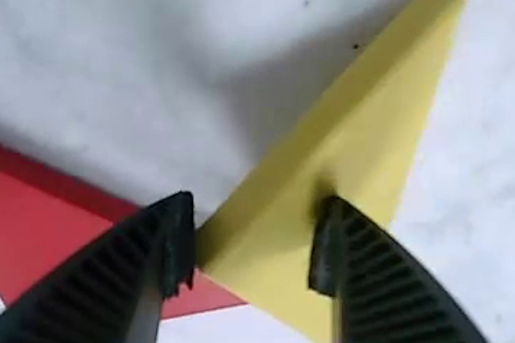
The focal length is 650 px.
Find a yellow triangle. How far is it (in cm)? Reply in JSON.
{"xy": [351, 149], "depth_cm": 12.3}
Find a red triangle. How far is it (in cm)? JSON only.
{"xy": [20, 214], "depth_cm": 16.4}
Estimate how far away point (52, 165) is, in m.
0.155
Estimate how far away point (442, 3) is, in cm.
12.1
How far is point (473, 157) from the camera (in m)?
0.140
